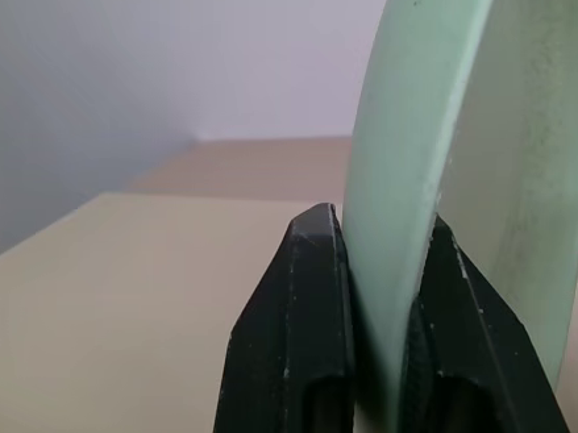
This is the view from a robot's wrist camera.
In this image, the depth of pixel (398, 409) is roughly 2.6 in.
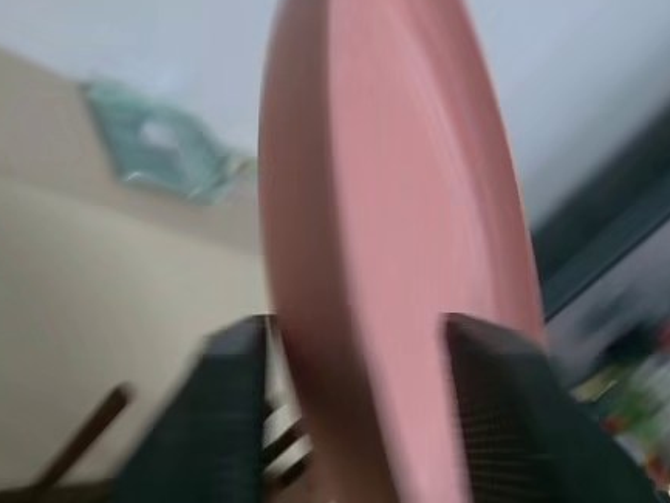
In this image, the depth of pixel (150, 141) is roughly 22.0 in.
